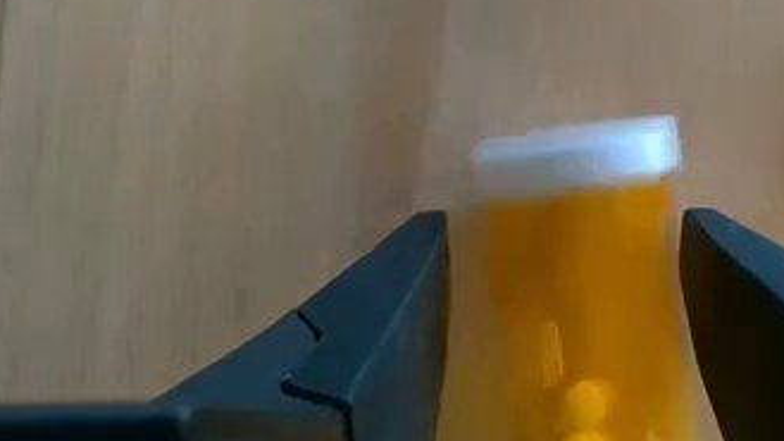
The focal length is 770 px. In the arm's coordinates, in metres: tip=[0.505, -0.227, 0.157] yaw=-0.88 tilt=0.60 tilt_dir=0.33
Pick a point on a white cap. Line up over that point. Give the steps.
White cap: pixel (561, 158)
Going straight down, the gripper lands at: (577, 238)
Offset right in the image ≈ -0.004 m
Offset up in the image ≈ 0.011 m
Image right, in the arm's axes = (cos(yaw), sin(yaw)) = (cos(-0.88), sin(-0.88)) = (0.637, -0.771)
Image up, in the arm's axes = (-sin(yaw), cos(yaw)) = (0.771, 0.637)
Move = offset right × image right + offset up × image up = -0.004 × (0.637, -0.771) + 0.011 × (0.771, 0.637) = (0.006, 0.010) m
Goal = tip + move = (0.505, -0.227) + (0.006, 0.010) = (0.511, -0.217) m
Distance to move = √(0.006² + 0.010²) = 0.012 m
Lined up already (within 0.02 m)? 0.012 < 0.02, so yes
